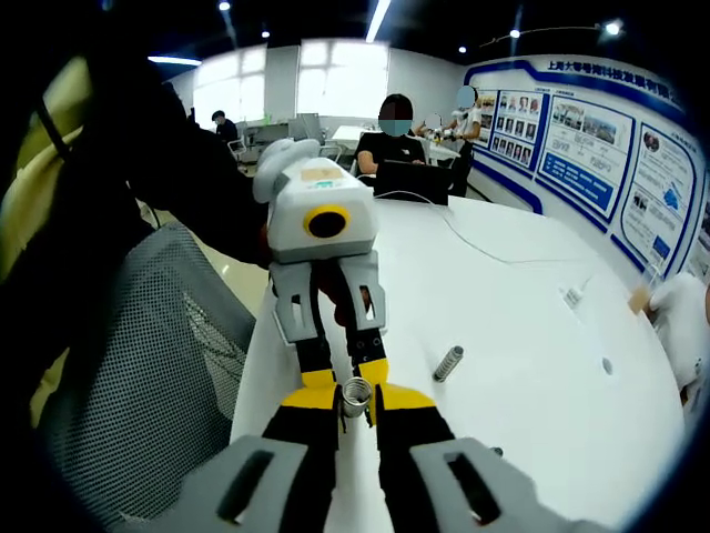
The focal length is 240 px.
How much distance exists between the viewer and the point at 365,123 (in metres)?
3.766

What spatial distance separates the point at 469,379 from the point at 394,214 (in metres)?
0.430

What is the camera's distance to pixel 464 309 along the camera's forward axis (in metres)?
0.326

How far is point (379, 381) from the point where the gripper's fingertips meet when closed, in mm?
22

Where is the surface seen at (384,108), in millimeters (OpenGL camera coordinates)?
(139, 907, -1037)

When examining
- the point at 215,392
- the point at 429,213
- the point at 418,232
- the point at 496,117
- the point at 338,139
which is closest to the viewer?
the point at 215,392

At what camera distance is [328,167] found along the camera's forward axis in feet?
0.467

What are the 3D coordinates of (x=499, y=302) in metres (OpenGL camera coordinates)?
(0.236, -0.046, -0.340)

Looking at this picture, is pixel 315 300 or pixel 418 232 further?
pixel 418 232

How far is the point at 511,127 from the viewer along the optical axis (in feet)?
7.272

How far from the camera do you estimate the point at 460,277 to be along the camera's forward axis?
38.6 cm

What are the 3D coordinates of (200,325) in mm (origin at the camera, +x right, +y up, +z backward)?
(-179, -58, -216)

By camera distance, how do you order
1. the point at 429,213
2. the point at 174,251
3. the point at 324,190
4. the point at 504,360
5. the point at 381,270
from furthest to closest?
the point at 429,213, the point at 381,270, the point at 504,360, the point at 174,251, the point at 324,190

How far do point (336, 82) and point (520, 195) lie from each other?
11.955 feet

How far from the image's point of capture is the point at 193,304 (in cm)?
21.2

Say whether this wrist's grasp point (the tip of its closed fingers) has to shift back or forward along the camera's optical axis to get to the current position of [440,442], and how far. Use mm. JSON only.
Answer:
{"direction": "back", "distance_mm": 71}

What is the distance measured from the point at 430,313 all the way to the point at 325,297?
0.496 ft

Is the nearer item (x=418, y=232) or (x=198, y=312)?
(x=198, y=312)

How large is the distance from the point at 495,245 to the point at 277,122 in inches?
177.21

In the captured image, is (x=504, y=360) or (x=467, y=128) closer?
(x=504, y=360)

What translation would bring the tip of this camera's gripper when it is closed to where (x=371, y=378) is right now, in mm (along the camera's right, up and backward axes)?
(4, -6, -18)

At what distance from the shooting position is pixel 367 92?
11.043 feet

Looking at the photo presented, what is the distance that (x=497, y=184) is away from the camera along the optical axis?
9.323 ft

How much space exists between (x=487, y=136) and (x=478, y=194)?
40.95 inches

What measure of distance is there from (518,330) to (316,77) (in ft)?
15.740

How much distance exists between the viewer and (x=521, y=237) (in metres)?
0.555

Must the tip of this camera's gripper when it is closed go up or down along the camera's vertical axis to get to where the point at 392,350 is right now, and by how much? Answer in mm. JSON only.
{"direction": "down", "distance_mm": 28}
